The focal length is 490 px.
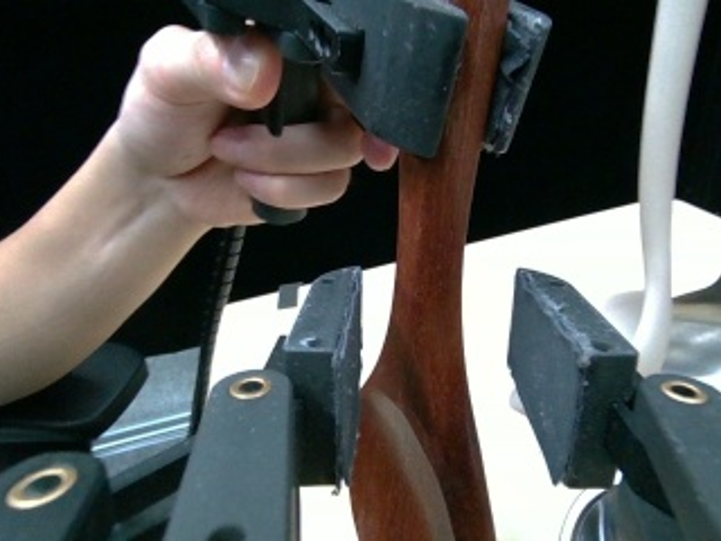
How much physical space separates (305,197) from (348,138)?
2.9 cm

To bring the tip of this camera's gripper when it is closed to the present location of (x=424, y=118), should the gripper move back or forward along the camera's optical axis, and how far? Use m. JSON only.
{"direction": "back", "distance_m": 0.031}

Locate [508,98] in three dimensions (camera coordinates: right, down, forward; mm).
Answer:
(26, -30, 84)

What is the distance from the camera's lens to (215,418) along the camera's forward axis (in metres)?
0.063

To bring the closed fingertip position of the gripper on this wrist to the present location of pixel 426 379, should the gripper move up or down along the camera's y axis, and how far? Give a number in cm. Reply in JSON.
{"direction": "down", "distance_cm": 1.8}

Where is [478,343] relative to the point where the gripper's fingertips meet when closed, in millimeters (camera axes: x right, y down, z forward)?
(88, 57, 311)

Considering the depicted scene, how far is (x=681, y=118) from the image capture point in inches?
6.07

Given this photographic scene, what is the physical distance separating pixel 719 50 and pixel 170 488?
1517mm

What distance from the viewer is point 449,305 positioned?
0.350ft

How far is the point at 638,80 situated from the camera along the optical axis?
1166 millimetres

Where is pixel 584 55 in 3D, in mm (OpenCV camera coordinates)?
(518, -498, 1097)

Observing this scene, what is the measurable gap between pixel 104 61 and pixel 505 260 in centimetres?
80.3

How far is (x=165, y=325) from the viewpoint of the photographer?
119.4cm

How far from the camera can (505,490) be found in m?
0.302

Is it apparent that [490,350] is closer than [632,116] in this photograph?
Yes

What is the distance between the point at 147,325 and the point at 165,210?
105.0 centimetres

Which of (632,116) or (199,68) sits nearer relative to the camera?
(199,68)

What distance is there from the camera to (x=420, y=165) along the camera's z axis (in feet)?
0.320

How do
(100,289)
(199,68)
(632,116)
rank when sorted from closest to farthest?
(199,68) → (100,289) → (632,116)

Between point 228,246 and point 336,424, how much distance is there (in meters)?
0.191

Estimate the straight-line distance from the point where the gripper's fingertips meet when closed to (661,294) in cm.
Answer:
11.5

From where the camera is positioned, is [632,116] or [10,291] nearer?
[10,291]

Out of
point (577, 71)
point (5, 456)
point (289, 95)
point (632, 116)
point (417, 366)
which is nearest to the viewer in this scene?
point (417, 366)

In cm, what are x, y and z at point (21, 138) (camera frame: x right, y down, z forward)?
(-62.6, -24.4, 93.9)

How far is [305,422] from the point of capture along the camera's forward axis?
0.242 ft

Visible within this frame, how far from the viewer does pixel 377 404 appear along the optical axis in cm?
11.3

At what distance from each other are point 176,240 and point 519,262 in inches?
15.15
